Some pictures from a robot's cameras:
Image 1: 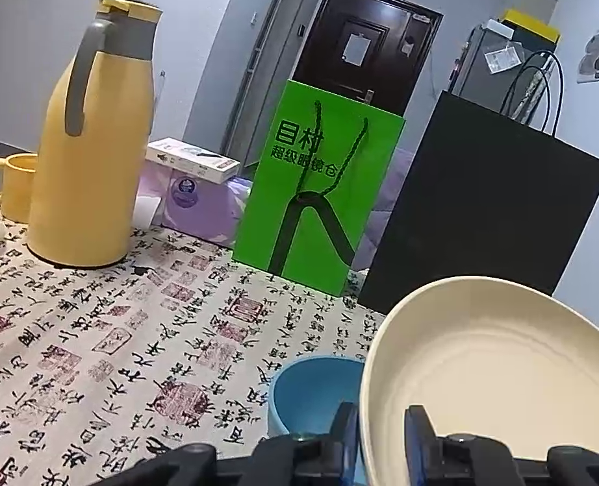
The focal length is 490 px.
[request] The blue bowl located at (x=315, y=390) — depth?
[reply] 39.7 cm
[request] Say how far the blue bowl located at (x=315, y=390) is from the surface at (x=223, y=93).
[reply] 326.2 cm
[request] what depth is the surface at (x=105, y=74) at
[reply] 49.7 cm
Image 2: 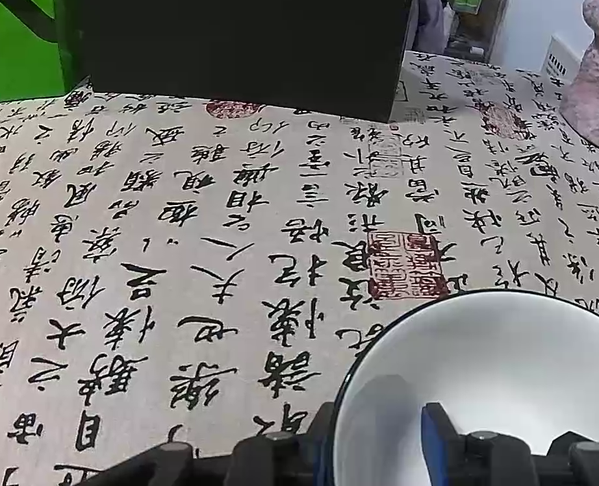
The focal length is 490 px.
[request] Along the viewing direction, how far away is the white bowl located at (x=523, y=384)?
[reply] 15.3 cm
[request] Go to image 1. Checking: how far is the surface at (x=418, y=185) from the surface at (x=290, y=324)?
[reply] 26.0 cm
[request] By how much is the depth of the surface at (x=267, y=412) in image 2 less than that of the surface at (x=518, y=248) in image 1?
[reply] 44.4 cm
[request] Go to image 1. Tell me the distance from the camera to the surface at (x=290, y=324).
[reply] 59.6 cm
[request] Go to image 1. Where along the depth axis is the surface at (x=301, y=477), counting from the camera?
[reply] 9.1 cm
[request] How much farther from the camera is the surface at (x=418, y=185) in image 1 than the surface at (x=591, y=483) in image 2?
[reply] 59.0 cm
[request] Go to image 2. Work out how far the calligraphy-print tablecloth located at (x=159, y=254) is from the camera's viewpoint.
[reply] 24.6 cm
